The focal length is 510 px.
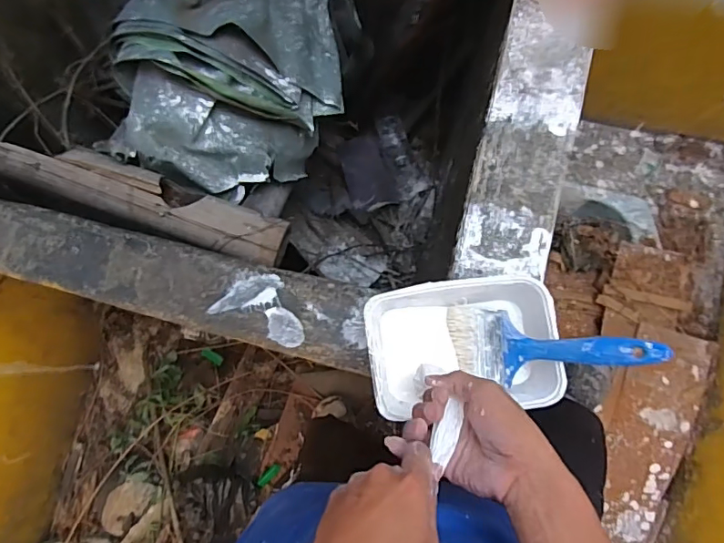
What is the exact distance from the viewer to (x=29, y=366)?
3.345ft

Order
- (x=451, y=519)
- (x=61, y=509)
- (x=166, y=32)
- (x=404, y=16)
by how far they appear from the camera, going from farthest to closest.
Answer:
(x=61, y=509) → (x=404, y=16) → (x=166, y=32) → (x=451, y=519)

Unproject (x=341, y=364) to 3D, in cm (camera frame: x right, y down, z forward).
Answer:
(-2.3, 10.3, 56.0)

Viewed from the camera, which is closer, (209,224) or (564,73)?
(564,73)

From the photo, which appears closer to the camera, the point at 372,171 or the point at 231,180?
the point at 231,180

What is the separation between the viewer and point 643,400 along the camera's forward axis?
3.958 ft

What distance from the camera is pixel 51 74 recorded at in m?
0.90

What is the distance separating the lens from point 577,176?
130.2 centimetres

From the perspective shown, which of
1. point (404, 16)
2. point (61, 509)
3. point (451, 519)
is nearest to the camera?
point (451, 519)

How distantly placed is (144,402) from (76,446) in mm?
215

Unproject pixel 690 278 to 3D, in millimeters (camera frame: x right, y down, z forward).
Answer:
(766, 16, 1260)

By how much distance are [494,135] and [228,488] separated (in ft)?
3.23

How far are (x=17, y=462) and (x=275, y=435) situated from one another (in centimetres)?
57.2

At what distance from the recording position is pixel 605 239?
1.29 m

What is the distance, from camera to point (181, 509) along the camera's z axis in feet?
3.86

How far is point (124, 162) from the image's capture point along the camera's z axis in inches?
27.00

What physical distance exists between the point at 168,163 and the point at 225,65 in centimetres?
16.0

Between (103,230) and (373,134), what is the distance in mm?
856

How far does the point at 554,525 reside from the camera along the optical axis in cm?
35.0

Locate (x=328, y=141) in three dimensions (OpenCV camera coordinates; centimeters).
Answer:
(-8.2, -30.9, 120.9)

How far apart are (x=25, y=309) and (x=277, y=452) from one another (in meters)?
0.66

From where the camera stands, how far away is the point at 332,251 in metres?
1.07

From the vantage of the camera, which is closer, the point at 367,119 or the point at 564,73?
the point at 564,73
